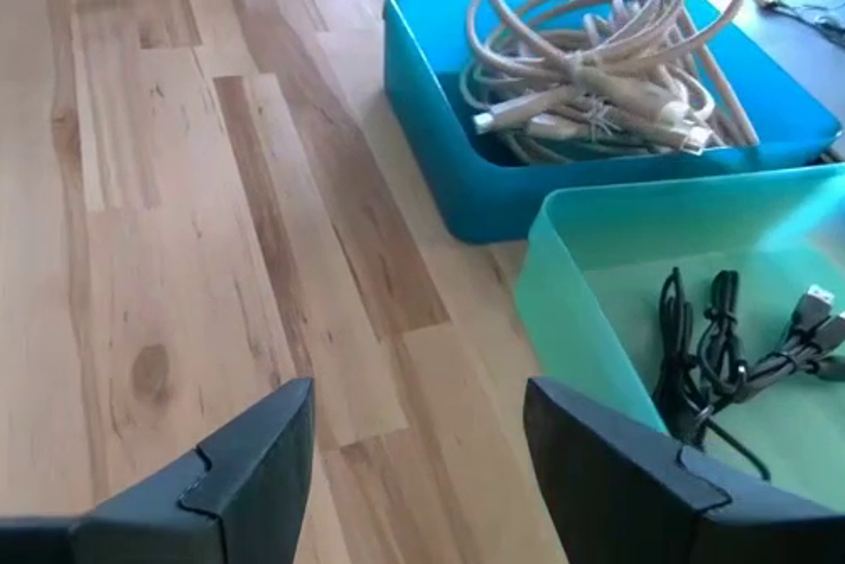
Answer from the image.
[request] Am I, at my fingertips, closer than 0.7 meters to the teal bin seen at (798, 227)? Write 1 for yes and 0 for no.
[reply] 1
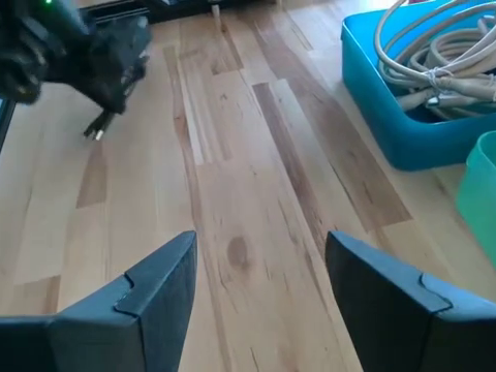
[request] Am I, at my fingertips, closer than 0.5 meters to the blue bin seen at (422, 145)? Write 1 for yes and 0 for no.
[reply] 1
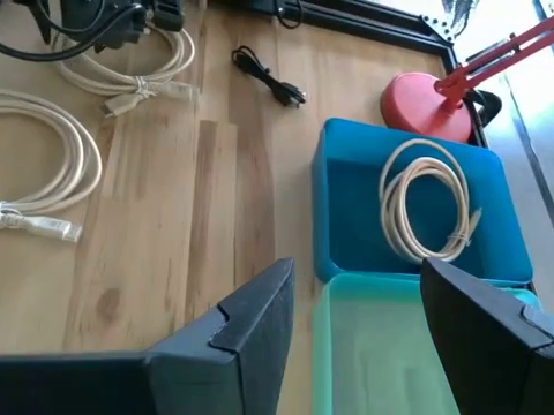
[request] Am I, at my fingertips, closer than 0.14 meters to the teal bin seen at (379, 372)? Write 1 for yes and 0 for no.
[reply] 0
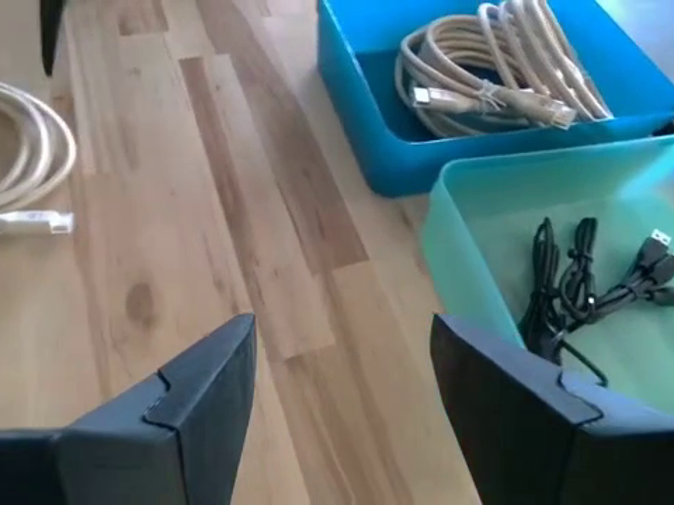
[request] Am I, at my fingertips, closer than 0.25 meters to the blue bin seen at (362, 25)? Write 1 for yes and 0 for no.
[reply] 0
